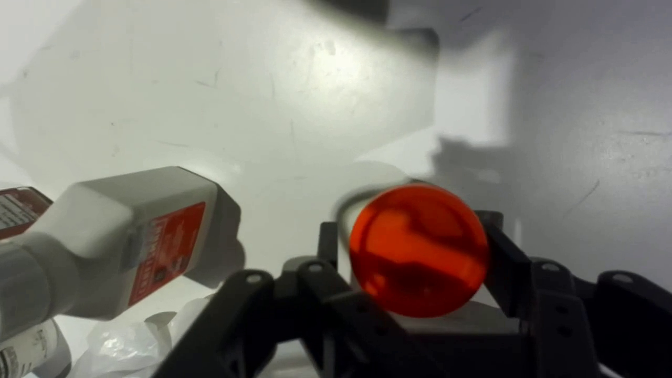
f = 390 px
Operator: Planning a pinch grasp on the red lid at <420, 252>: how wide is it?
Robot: 2.0 in
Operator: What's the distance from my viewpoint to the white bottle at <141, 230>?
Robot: 6.2 in
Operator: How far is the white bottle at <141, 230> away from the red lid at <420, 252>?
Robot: 4.4 in
